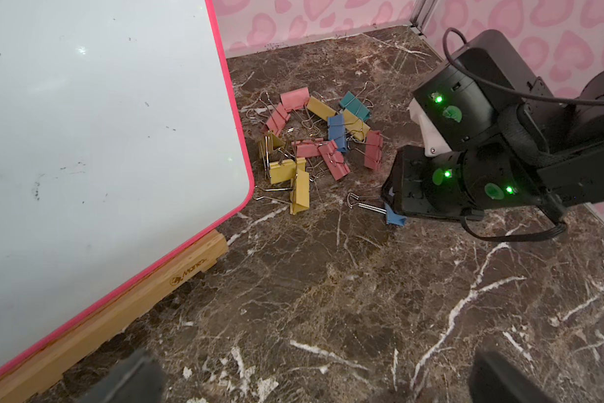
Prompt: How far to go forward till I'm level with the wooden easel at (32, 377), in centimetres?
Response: 9.1 centimetres in the pointing direction.

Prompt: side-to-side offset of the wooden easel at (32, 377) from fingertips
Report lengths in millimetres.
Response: That's 205 millimetres to the left.

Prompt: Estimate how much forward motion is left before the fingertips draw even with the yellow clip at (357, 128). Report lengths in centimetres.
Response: Close to 42.7 centimetres.

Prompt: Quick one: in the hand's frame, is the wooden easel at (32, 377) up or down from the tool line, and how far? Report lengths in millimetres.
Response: The gripper should go 139 millimetres down.

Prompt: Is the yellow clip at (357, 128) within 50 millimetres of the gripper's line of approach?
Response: no

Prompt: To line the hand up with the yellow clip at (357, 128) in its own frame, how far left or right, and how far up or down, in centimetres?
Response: You'd move 6.5 centimetres to the right and 7.7 centimetres down.

